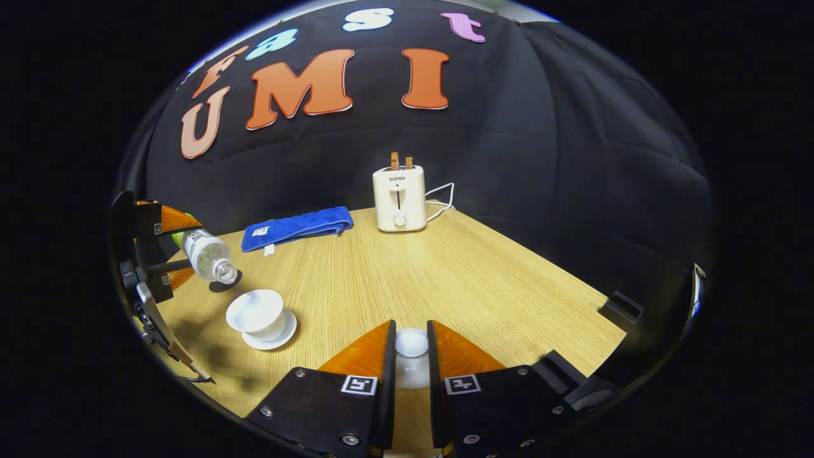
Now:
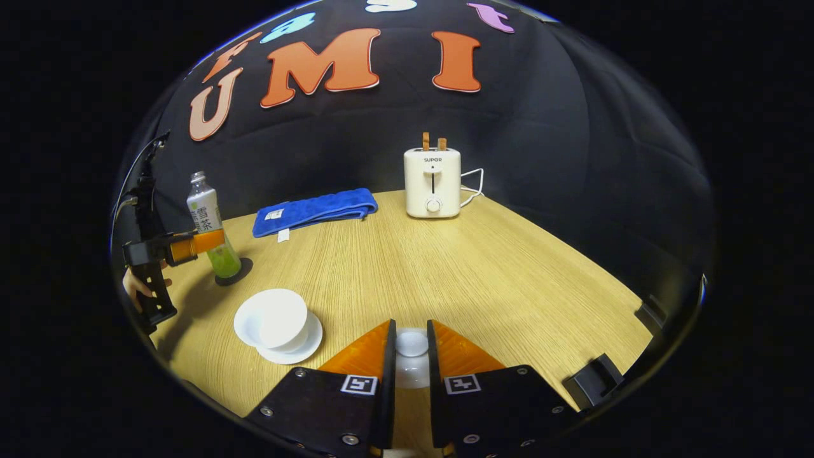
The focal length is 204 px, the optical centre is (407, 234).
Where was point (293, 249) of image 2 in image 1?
[277, 262]
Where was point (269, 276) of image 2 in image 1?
[256, 284]
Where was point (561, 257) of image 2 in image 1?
[519, 261]
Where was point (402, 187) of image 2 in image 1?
[373, 204]
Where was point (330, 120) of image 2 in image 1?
[308, 143]
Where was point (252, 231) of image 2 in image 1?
[241, 246]
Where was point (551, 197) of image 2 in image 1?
[521, 205]
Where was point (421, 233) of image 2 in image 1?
[389, 245]
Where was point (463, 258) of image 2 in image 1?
[422, 266]
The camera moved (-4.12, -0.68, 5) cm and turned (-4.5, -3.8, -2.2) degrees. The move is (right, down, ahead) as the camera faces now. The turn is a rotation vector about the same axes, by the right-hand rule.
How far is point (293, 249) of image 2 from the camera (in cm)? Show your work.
In image 1: (277, 262)
Lens distortion: too large to triangulate
Estimated depth ≈ 37.5 cm
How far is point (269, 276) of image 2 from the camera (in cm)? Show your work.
In image 1: (256, 284)
Lens distortion: too large to triangulate
Estimated depth ≈ 28.8 cm
